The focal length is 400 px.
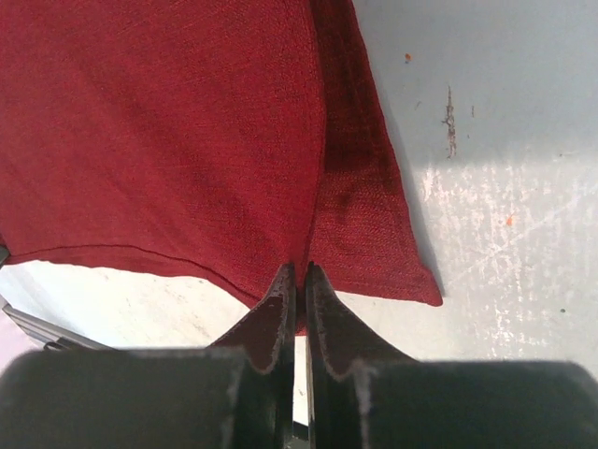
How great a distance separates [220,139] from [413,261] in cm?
9.7

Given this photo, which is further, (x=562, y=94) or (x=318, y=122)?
(x=318, y=122)

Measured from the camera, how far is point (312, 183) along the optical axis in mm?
155

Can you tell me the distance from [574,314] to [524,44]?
0.334 ft

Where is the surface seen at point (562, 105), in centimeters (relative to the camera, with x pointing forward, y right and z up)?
(10.9, 7.3, 3.3)

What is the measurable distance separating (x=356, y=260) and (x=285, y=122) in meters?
0.073

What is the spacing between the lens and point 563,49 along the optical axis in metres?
0.102

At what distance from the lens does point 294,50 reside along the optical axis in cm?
13.1

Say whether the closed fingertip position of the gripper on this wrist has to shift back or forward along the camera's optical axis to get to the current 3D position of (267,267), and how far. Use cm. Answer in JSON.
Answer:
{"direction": "forward", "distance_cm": 5.3}

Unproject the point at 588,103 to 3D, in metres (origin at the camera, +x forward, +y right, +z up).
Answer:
(0.106, 0.078, 0.033)

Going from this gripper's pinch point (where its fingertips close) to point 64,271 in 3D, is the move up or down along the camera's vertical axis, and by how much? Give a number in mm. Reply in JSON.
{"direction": "down", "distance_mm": 33}

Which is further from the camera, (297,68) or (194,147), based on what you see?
(194,147)

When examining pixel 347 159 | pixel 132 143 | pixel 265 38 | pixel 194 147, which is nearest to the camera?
pixel 265 38

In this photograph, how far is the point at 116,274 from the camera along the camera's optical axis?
35.9 cm

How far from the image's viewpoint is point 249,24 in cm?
13.2

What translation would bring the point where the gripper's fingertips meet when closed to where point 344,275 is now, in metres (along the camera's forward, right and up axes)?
(0.048, 0.021, -0.008)

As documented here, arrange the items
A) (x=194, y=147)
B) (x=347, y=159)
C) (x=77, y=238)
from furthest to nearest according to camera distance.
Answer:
(x=77, y=238) > (x=194, y=147) > (x=347, y=159)

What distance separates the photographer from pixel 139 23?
16.0 centimetres

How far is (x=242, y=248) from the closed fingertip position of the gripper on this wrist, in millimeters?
63

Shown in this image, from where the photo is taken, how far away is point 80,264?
0.368 metres

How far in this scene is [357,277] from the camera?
7.59 inches

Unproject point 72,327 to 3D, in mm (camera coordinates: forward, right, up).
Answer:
(578, -324, -148)

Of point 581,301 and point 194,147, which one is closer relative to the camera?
point 581,301

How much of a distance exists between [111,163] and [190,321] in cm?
15.8

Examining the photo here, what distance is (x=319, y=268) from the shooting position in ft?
0.442

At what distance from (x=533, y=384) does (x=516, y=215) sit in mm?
120

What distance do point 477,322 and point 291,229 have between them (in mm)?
91
